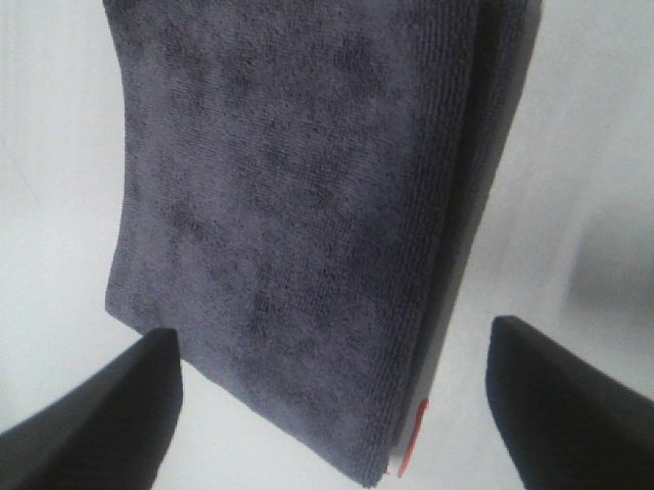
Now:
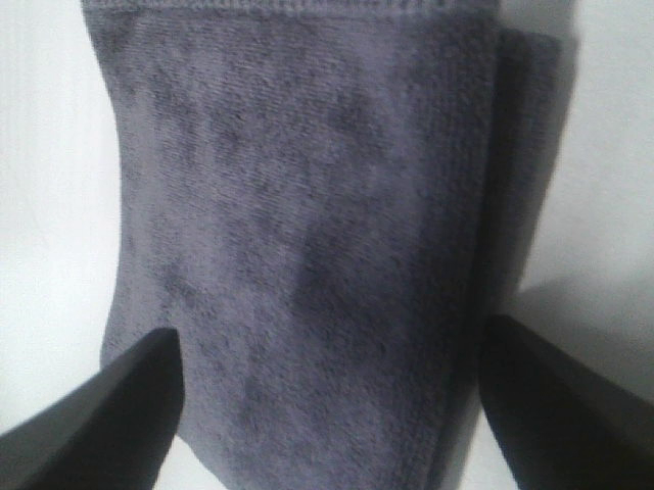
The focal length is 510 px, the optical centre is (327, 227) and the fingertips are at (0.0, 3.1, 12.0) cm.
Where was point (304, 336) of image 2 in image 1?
[308, 250]
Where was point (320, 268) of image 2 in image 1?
[323, 191]
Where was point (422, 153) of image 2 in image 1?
[417, 82]
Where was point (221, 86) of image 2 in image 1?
[233, 36]
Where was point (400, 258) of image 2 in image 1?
[394, 173]
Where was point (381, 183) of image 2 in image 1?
[379, 112]
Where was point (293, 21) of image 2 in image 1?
out of view
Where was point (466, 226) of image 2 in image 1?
[450, 141]
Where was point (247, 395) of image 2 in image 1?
[256, 307]
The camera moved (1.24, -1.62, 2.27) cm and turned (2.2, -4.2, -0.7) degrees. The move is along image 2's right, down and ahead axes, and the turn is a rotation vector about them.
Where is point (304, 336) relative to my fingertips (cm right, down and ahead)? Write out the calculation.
Match in image 1: (308, 250)
Lens distortion: small
With the camera's turn undone = (308, 250) rotated by (-2.2, 4.2, 0.7) degrees = (345, 270)
Disparity in y = 270 - 336 = -66 px
Pixels from centre = 270 - 227 = 43 px
Depth = (focal length × move down - pixels from centre × move ahead) / disparity = (510 × (-1.62) - 43 × 2.27) / (-66) = (-826.2 - 97.61) / (-66) = -923.81 / (-66) = 14.0 cm
Right of the camera = (x - centre x) × depth / focal length = (304 - 327) × 14.0 / 510 = -0.6 cm
Down from the camera = (y - centre y) × depth / focal length = (336 - 227) × 14.0 / 510 = 3.0 cm
From the fingertips = (right, down, depth) - fingertips = (-0.6, 3.0, 14.0) - (0.0, 3.1, 12.0) = (-0.6, -0.1, 2.0) cm
Would the fingertips close on that exact spot? no
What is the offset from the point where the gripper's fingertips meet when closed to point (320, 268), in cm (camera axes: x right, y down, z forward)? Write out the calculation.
Match in image 1: (323, 191)
Lens distortion: small
With the camera's turn undone = (323, 191) rotated by (-2.2, 4.2, 0.7) degrees = (361, 211)
Disparity in y = 211 - 268 = -57 px
Pixels from centre = 211 - 227 = -16 px
Depth = (focal length × move down - pixels from centre × move ahead) / disparity = (510 × (-1.62) - (-16) × 2.27) / (-57) = (-826.2 - (-36.32)) / (-57) = -789.88 / (-57) = 13.9 cm
Right of the camera = (x - centre x) × depth / focal length = (320 - 327) × 13.9 / 510 = -0.2 cm
Down from the camera = (y - centre y) × depth / focal length = (268 - 227) × 13.9 / 510 = 1.1 cm
From the fingertips = (right, down, depth) - fingertips = (-0.2, 1.1, 13.9) - (0.0, 3.1, 12.0) = (-0.2, -2.0, 1.9) cm
Would the fingertips close on that exact spot? no
